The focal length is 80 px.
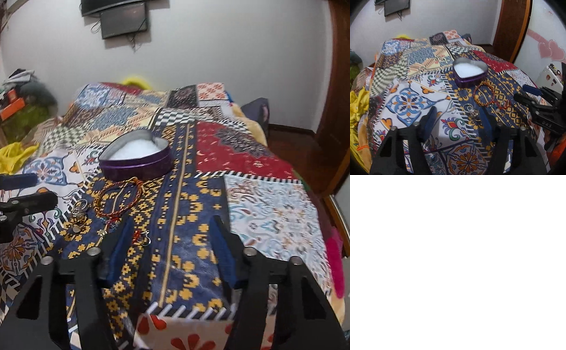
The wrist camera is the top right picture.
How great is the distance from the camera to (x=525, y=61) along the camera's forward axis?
2.668 feet

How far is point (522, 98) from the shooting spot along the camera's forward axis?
0.435 feet

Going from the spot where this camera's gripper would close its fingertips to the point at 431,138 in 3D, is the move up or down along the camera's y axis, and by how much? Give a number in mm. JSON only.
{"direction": "down", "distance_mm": 42}

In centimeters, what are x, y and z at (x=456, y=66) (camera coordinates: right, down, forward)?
(-0.6, -6.1, 24.0)

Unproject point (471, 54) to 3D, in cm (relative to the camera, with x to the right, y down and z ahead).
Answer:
(5.0, -13.0, 31.3)

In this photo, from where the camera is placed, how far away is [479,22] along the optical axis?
132.5 centimetres

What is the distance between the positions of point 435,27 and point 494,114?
147.5cm

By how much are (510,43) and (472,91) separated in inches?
73.17

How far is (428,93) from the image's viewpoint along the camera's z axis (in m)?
0.19

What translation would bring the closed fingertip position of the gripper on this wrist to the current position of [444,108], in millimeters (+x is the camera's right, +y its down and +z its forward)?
(-27, 10, 34)

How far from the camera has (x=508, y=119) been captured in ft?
0.46

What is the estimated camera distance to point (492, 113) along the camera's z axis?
15.5 cm

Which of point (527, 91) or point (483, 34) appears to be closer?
point (527, 91)

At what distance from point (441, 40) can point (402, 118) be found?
2.198ft

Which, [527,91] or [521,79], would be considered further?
[521,79]

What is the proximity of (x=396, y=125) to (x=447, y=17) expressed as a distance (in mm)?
1547

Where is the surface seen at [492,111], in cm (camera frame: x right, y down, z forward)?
(7.1, 5.1, 16.0)

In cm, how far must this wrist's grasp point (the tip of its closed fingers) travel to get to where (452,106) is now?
4.2

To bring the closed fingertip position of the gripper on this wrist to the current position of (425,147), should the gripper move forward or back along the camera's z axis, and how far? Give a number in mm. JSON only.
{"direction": "back", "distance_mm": 39}

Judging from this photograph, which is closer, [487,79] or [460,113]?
[460,113]

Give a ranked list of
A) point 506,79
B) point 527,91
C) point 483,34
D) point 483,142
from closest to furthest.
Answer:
1. point 483,142
2. point 527,91
3. point 506,79
4. point 483,34

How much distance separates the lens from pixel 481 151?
0.10 meters

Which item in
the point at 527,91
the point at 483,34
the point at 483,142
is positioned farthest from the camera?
the point at 483,34

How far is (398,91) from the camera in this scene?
156 mm

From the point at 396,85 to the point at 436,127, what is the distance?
0.15 metres

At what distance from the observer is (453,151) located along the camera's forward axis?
0.309ft

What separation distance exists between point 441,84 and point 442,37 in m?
0.59
